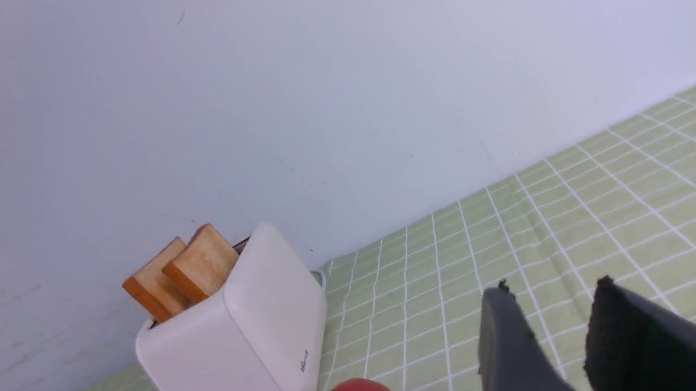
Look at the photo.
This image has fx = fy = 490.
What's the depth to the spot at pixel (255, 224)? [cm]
85.2 cm

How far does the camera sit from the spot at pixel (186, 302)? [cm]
51.5 cm

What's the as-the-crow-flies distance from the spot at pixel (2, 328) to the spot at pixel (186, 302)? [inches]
29.2 in

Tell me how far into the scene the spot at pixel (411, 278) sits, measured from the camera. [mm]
655 mm

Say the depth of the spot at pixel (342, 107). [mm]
757 mm

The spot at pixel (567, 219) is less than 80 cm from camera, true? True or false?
true

